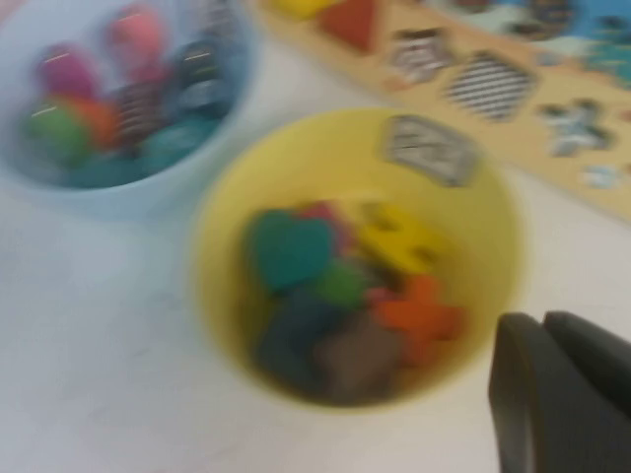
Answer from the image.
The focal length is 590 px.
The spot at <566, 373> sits 89 mm from the camera.
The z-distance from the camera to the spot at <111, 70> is 304 mm.
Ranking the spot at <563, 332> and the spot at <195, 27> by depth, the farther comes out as the spot at <195, 27>.
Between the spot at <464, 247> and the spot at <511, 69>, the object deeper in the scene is the spot at <511, 69>.
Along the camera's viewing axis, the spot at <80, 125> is 266 mm out.
